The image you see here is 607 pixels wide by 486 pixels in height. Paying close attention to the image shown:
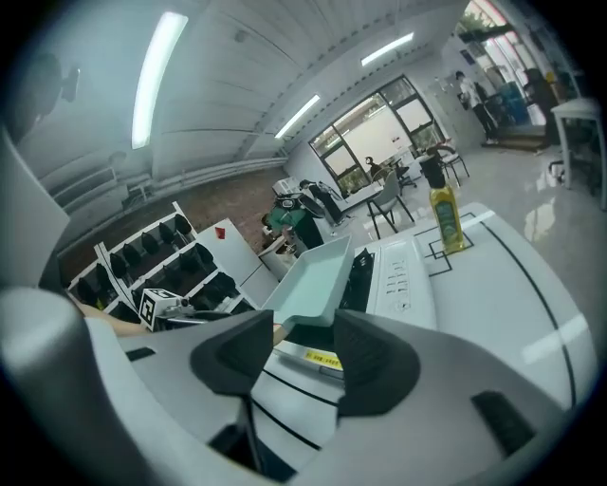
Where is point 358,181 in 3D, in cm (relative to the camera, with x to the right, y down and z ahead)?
(152.5, -164.5, 366.1)

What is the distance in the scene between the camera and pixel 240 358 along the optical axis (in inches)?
2.58

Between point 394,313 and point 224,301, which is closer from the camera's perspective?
point 394,313

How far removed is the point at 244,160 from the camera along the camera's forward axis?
2.982 metres

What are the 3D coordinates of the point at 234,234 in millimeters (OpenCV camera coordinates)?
(-983, -85, 1906)

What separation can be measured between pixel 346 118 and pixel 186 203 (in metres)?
4.240

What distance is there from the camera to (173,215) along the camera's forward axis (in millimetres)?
1290

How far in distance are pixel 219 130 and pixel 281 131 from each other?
1.312 meters

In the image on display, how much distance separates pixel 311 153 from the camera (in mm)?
3806

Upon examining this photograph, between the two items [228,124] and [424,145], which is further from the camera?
[424,145]

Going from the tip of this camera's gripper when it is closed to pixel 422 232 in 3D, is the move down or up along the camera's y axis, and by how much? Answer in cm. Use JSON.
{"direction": "up", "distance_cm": 7.7}

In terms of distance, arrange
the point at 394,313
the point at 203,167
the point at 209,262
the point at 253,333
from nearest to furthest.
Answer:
the point at 253,333 → the point at 394,313 → the point at 209,262 → the point at 203,167

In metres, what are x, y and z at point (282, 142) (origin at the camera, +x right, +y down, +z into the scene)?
(-0.629, -2.818, 3.611)

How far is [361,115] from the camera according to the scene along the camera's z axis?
2.833m

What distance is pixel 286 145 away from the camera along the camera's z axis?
3935 mm

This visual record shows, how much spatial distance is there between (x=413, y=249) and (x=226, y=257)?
1899mm

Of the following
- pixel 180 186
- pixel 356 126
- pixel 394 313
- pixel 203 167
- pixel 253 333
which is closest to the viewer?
pixel 253 333

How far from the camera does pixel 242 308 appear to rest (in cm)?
170.0

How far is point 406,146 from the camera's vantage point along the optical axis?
106.70 inches

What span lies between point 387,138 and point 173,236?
15.302ft

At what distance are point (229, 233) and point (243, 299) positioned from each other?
0.902m

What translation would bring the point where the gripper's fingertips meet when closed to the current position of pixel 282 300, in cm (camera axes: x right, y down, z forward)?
(-4.2, 7.9, 19.5)

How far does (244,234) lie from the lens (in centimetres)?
268.2

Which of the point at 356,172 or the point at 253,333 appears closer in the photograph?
the point at 253,333

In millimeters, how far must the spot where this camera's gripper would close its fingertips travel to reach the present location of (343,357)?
53

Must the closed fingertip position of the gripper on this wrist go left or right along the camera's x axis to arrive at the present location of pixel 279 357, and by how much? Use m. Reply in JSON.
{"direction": "left", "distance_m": 0.054}

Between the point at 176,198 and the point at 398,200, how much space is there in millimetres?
3428
